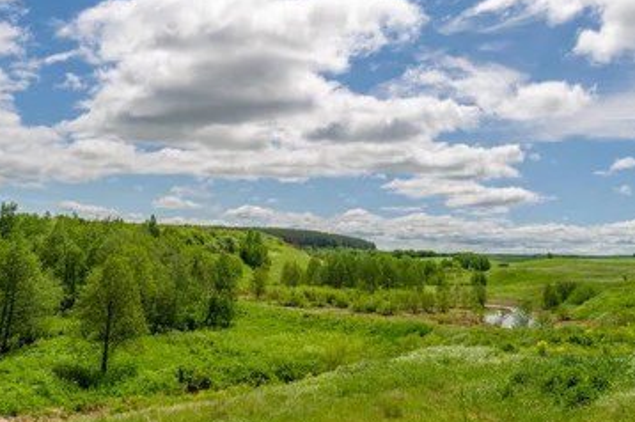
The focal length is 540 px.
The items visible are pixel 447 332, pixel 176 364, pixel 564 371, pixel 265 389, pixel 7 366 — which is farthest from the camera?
pixel 447 332

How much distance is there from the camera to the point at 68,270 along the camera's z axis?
259ft

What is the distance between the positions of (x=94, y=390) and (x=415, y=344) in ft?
100

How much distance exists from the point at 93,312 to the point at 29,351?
361 inches

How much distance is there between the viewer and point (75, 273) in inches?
3115

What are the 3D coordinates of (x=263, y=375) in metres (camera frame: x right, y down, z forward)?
(-4.86, 14.35, 48.15)

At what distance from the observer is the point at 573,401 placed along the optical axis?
18.5 meters

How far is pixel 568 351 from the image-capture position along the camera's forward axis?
3163cm

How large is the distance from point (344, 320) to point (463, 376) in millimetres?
55286

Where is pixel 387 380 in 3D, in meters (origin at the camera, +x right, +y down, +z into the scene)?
(3.51, 8.58, 28.15)

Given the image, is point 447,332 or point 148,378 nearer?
point 148,378

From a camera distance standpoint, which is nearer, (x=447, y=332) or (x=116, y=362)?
(x=116, y=362)

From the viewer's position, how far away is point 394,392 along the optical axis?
24.7 metres

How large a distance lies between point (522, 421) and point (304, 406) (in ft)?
32.8

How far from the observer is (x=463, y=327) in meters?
71.2

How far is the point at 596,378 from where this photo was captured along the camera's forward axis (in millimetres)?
20365

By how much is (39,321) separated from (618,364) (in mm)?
49053

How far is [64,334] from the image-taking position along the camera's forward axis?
57631 mm

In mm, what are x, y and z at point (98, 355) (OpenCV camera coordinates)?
(-18466, 12079, 45362)

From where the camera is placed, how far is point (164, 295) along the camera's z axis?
66254 mm

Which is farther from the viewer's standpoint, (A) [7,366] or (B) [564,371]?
(A) [7,366]

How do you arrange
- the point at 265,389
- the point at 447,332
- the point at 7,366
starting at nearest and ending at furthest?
1. the point at 265,389
2. the point at 7,366
3. the point at 447,332

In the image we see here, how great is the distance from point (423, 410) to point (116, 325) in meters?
30.0
